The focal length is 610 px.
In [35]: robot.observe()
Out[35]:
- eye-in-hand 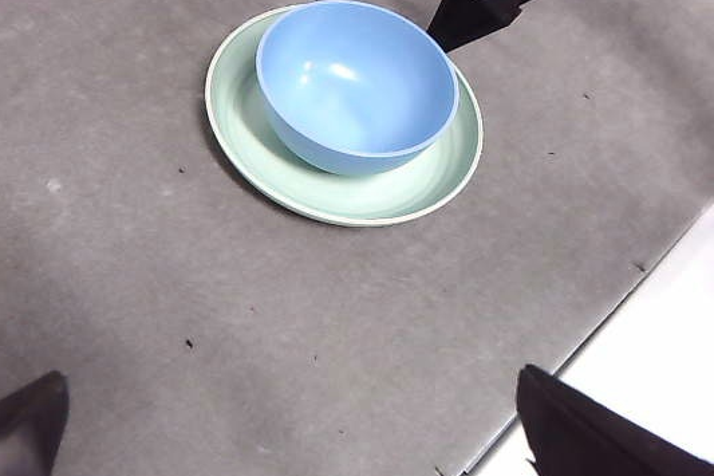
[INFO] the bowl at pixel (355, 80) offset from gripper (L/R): Right 1.7 in
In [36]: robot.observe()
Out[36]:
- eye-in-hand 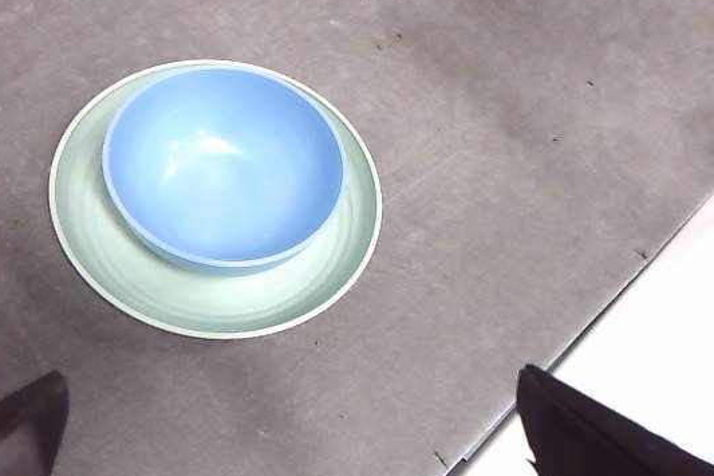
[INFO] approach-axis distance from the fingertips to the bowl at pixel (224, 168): 11.1 in
